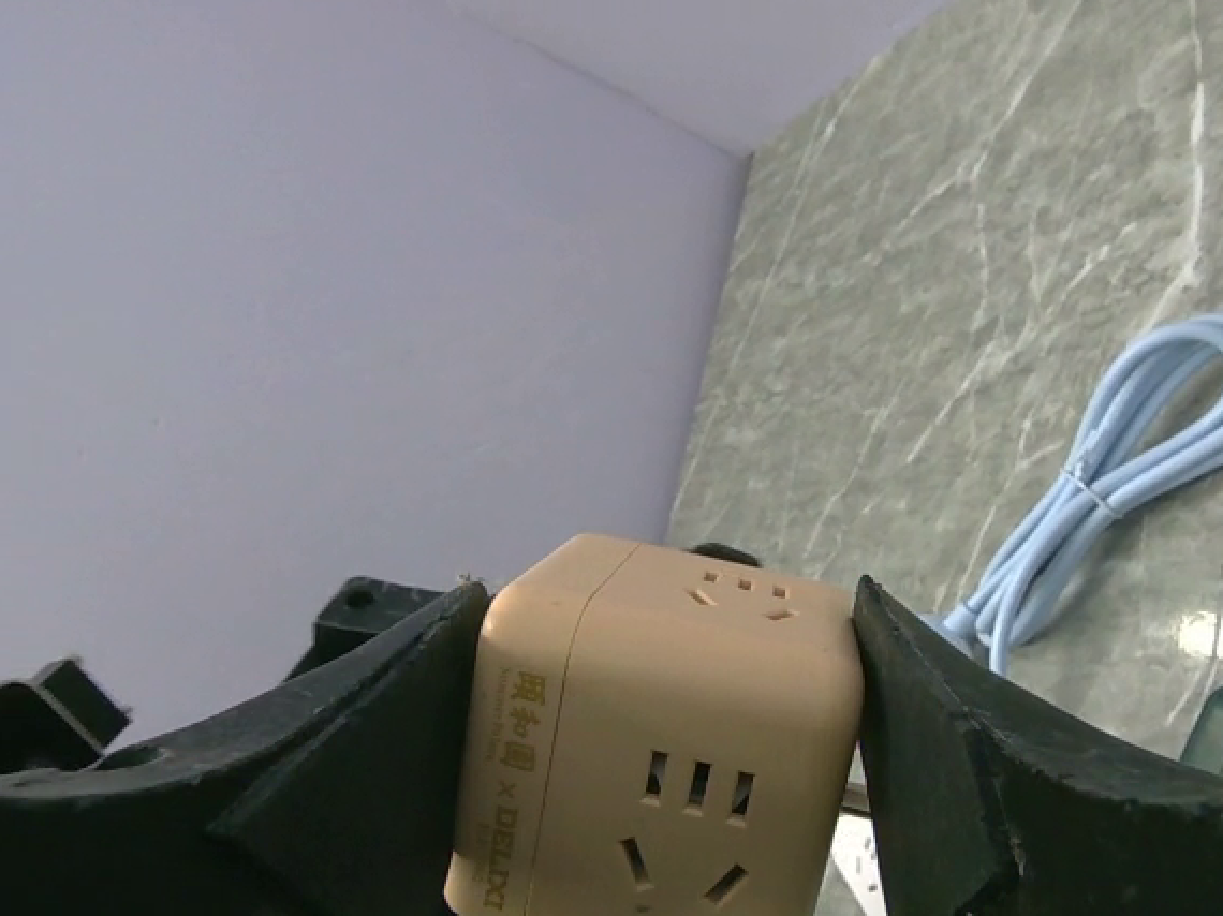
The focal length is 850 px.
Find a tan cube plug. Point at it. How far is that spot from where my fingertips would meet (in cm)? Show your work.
Where the fingertips would meet: at (666, 608), depth: about 14.9 cm
Tan cube plug: at (668, 696), depth: about 11.9 cm
Forward = object depth - fingertip depth = 11.9 - 14.9 = -3.0 cm
Right of the fingertips: about 0.1 cm
Down from the fingertips: about 0.9 cm
Distance = sqrt(forward^2 + right^2 + down^2) = sqrt((-3.0)^2 + 0.1^2 + 0.9^2) = 3.1 cm
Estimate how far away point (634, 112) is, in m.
0.82
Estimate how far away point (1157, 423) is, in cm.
35.7
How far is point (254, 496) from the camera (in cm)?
66.8
